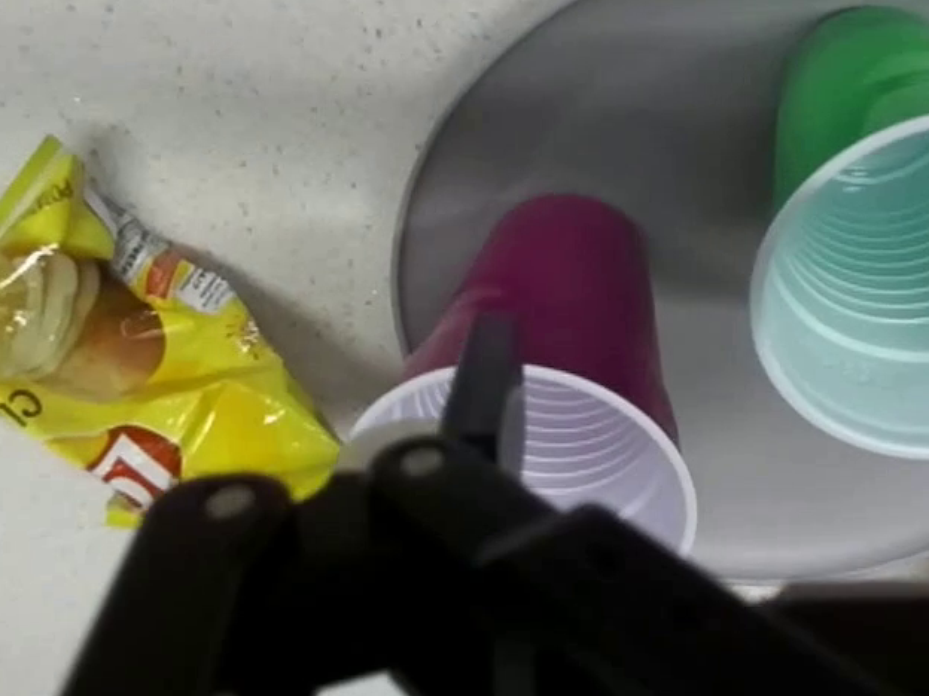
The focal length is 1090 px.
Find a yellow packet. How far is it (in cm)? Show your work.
Pixel: (82, 332)
Edge pixels: (72, 459), (212, 273)
Apparent span = sqrt((212 - 72)**2 + (459 - 273)**2) = 233 px
Actual span ~ 7.5 cm
Depth = focal length * actual span / apparent span = 1090 * 7.5 / 233 = 35.1 cm
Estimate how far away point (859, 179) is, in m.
0.351
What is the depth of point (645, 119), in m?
0.352
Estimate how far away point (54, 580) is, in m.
0.477
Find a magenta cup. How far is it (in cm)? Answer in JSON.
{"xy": [559, 272], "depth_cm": 31.3}
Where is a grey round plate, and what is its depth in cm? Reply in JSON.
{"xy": [618, 109], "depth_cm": 35.0}
